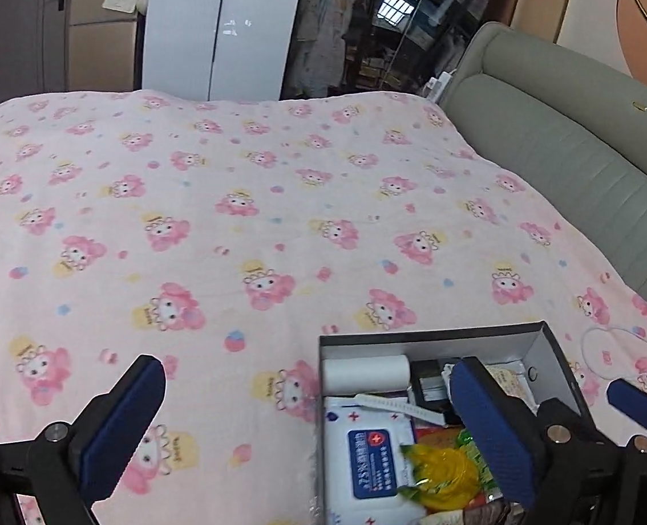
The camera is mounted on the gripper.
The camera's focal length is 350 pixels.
(1) I'm trying to figure out how much farther back the point at <273, 56> is than the box seen at <558, 361>. Any idea? Answer in a sentence.
Solution: Along the viewing axis, the point at <273, 56> lies beyond the box seen at <558, 361> by 122.0 centimetres.
(2) I'm trying to figure out how much farther back the point at <196, 116> is than the point at <132, 310>. Any idea? Answer in a sentence.
Solution: Along the viewing axis, the point at <196, 116> lies beyond the point at <132, 310> by 46.4 centimetres.
(3) I'm trying to figure out how much farther back the point at <263, 194> is than the point at <52, 449>. Any idea? Answer in a sentence.
Solution: Along the viewing axis, the point at <263, 194> lies beyond the point at <52, 449> by 66.0 centimetres.
(4) I'm trying to figure out how much farther back the point at <423, 112> is than the point at <413, 174>. Any idea? Answer in a sentence.
Solution: Along the viewing axis, the point at <423, 112> lies beyond the point at <413, 174> by 23.6 centimetres.
(5) Could you tell me how far apart the box seen at <558, 361> and the point at <413, 174> really are? Answer in a sentence.
Solution: The box seen at <558, 361> and the point at <413, 174> are 57.0 centimetres apart.
(6) How far does the point at <263, 194> sit from the point at <196, 116>? Answer in a sentence.
Solution: Between the point at <196, 116> and the point at <263, 194>, the distance is 39.3 centimetres.
(7) Give an estimate of the distance between the point at <132, 310> and the point at <273, 56>. Answer in a sentence.
Solution: The segment joining the point at <132, 310> and the point at <273, 56> has a length of 161.5 centimetres.
